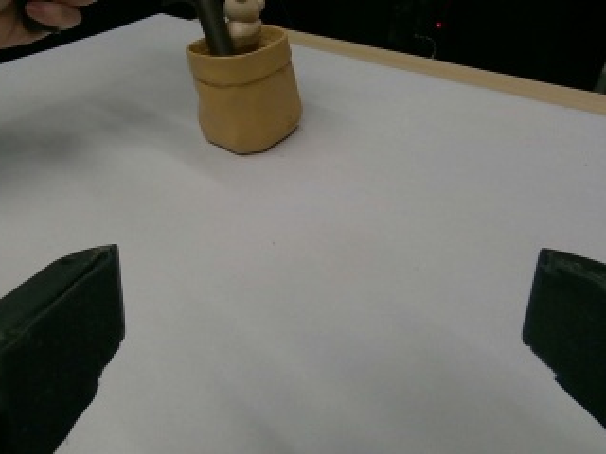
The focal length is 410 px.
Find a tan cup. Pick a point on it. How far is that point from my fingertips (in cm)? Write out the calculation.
Where the fingertips would meet: at (314, 250), depth ≈ 11.2 cm
Tan cup: at (250, 103), depth ≈ 29.8 cm
Ahead = object depth − fingertip depth = 29.8 − 11.2 = 18.6 cm
Right of the fingertips ≈ -3.1 cm
Down from the fingertips ≈ -9.6 cm
Total distance = √(ahead² + right² + down²) = √(18.6² + (-3.1)² + (-9.6)²) = 21.2 cm
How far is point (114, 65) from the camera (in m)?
0.51
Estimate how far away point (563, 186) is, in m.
0.27
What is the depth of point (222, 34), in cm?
30.3
